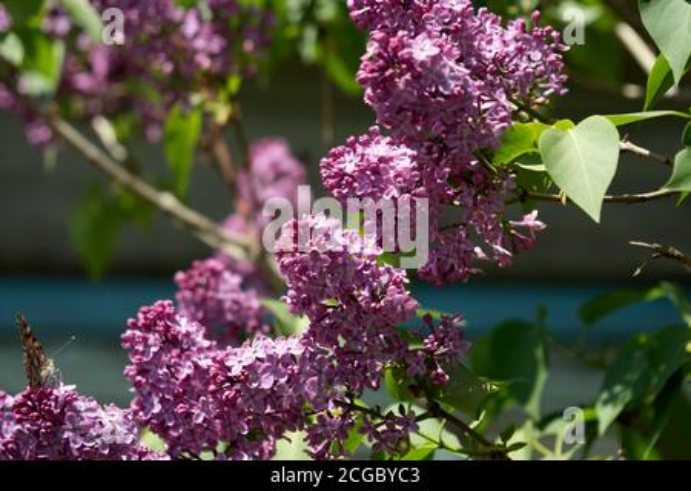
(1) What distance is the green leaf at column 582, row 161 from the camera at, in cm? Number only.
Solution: 104.9
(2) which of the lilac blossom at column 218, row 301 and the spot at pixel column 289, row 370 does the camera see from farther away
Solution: lilac blossom at column 218, row 301
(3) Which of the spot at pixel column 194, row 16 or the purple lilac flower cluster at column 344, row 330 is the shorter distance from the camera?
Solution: purple lilac flower cluster at column 344, row 330
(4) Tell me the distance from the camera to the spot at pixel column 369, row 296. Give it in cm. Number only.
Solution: 109.0
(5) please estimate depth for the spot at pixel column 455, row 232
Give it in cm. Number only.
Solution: 110.9
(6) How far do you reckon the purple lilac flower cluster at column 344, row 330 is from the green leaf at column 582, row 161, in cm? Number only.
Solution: 15.4
